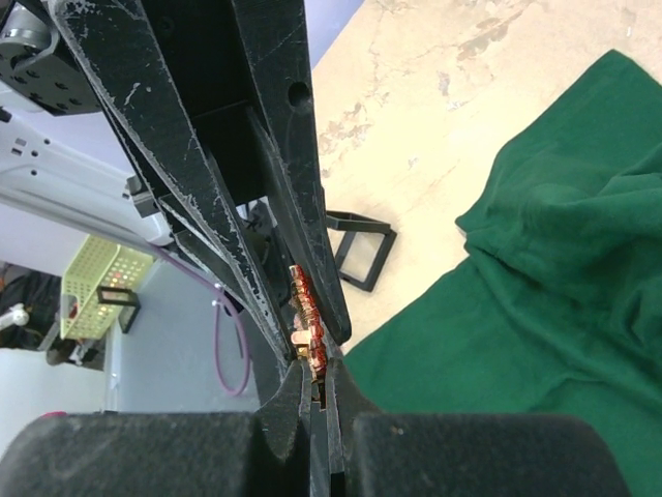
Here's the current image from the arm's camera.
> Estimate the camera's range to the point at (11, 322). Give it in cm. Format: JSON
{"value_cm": 156.5}
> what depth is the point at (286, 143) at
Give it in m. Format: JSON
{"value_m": 0.140}
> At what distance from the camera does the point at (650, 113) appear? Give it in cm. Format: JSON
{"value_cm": 32.5}
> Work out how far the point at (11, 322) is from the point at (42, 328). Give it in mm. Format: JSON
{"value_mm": 122}
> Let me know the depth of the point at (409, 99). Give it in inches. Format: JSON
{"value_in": 21.0}
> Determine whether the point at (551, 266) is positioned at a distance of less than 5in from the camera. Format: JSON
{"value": false}
